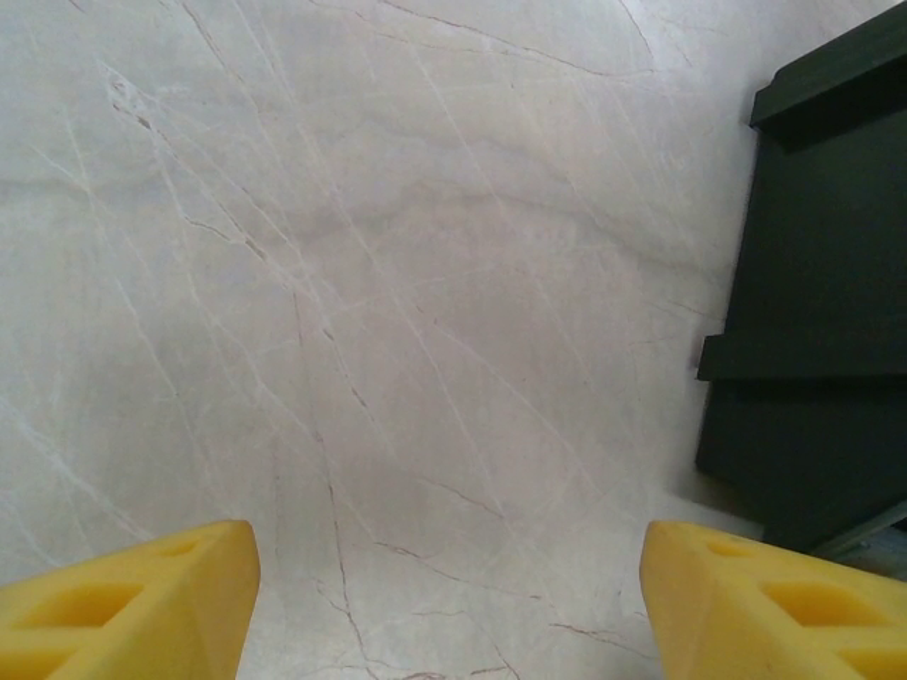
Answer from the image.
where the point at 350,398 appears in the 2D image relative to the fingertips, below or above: Above.
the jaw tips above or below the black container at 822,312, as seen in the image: Below.
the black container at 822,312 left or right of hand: Right.
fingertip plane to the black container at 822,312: 68 millimeters.
